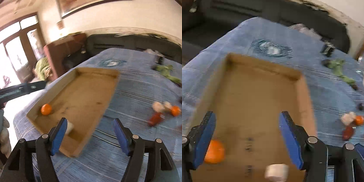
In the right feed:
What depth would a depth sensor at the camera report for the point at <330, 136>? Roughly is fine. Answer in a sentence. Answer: From the lens, the point at <330, 136> is about 0.29 m away.
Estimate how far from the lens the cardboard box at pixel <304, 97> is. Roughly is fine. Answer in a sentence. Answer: The cardboard box at pixel <304, 97> has a depth from the camera of 0.31 m.
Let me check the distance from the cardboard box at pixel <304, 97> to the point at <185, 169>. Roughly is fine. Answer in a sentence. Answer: The real-world distance between the cardboard box at pixel <304, 97> and the point at <185, 169> is approximately 0.29 m.
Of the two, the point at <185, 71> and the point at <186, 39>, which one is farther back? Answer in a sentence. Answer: Of the point at <185, 71> and the point at <186, 39>, the camera is farther from the point at <186, 39>.
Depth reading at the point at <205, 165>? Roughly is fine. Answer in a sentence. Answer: Judging by eye, the point at <205, 165> is 0.16 m from the camera.
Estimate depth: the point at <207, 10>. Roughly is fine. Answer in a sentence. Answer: The camera's distance to the point at <207, 10> comes out to 1.18 m.
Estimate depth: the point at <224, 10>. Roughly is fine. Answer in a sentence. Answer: From the viewpoint of this photo, the point at <224, 10> is 1.20 m away.
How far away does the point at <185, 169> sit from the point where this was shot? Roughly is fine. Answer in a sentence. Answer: The distance from the camera to the point at <185, 169> is 0.05 m.
